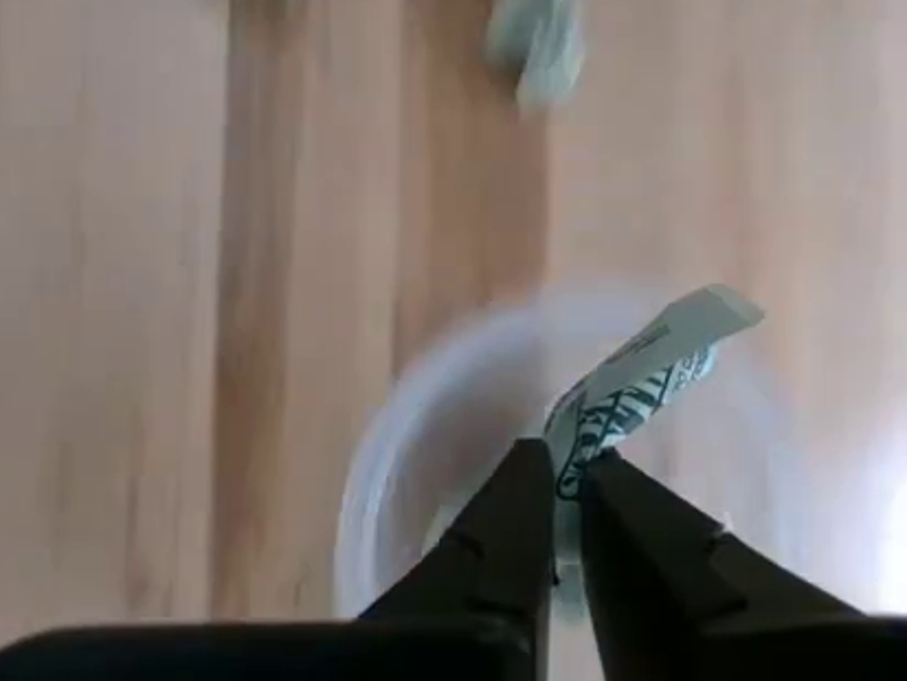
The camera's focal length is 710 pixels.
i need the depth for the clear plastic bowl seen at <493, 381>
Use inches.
7.7 inches
